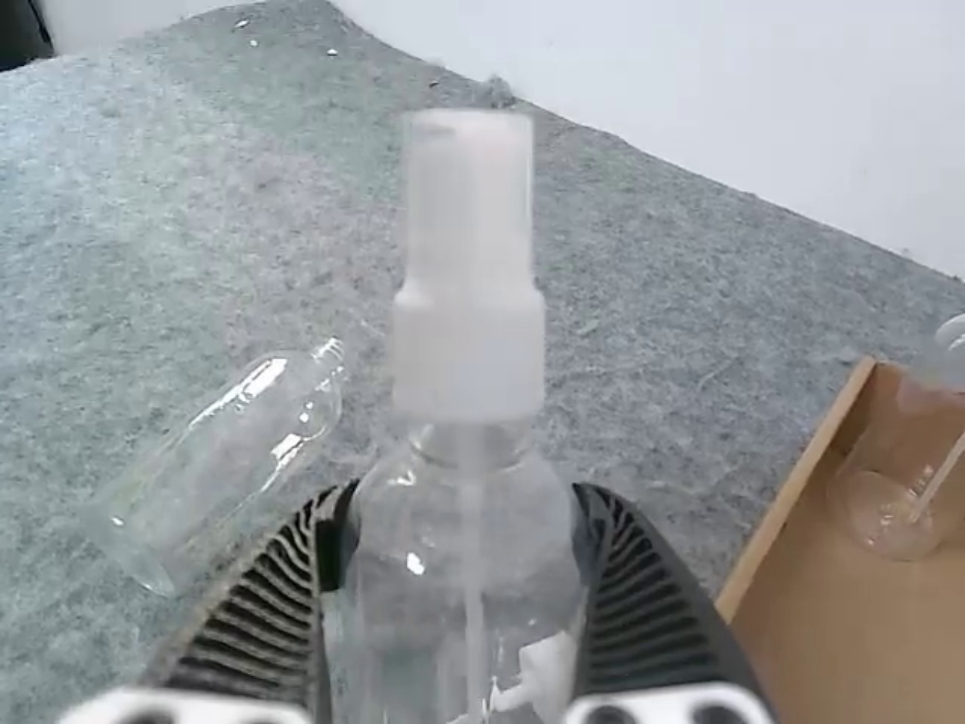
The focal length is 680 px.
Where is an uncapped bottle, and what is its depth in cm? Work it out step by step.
Position in the image: (228, 460)
Edge pixels: (119, 563), (341, 341)
Size in pixels = √((341 - 119)² + (563 - 341)²) = 314 px
Real size ≈ 12.6 cm
Depth = focal length × real size / size in pixels = 680 × 12.6 / 314 = 27.3 cm
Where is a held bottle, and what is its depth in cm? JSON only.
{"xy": [409, 566], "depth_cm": 10.9}
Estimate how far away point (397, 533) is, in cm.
10.8
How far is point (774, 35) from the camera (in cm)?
38.5
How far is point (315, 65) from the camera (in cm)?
52.6
